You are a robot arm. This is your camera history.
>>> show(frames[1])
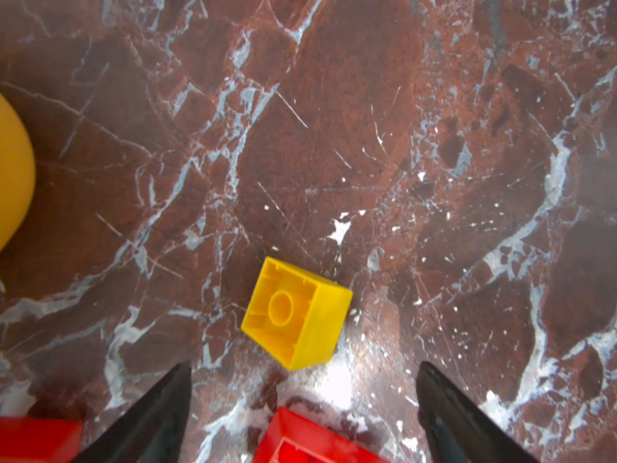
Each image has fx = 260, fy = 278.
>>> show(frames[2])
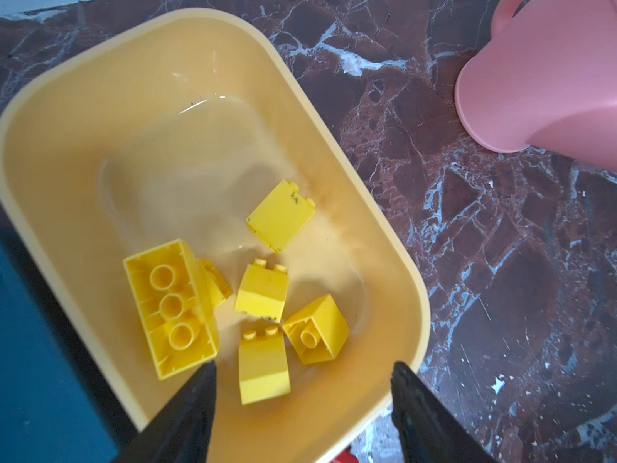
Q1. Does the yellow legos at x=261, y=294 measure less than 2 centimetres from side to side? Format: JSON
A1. {"result": false}

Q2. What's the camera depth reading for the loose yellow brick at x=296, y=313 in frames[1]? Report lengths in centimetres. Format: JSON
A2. {"result_cm": 10.2}

